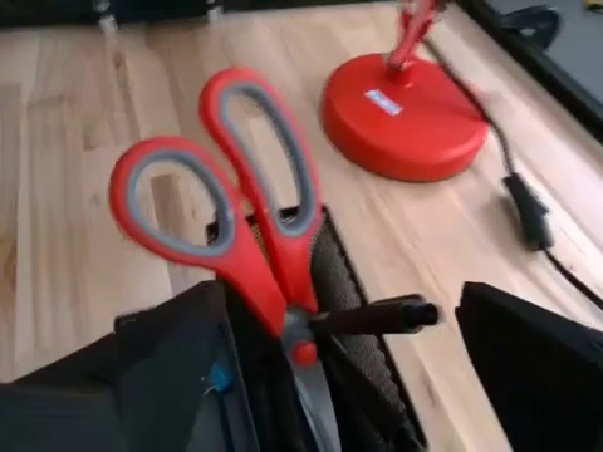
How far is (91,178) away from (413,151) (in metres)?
0.245

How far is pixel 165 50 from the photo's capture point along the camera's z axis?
1.309 feet

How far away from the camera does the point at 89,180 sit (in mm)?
298

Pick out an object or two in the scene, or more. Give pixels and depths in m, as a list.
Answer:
- red-handled scissors (234, 200): 0.148 m

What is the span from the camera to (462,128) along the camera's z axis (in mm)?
339

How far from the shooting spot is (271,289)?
0.524 ft

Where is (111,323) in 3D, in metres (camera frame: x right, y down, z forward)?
(-0.112, 0.057, 0.240)

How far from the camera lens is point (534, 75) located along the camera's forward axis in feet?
1.447

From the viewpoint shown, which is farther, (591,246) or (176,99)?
(176,99)

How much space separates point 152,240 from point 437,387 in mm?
191

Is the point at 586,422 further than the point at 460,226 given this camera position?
No

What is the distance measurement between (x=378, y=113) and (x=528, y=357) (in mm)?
289

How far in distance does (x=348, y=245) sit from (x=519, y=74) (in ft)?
1.025

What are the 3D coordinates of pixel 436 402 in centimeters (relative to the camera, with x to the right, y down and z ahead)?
(7.8, 10.2, 23.5)

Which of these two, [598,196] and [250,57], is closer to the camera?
[598,196]

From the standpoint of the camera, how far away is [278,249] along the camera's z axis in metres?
0.160

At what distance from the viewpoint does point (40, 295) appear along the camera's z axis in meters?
0.245

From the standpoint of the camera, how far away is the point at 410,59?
1.124 ft
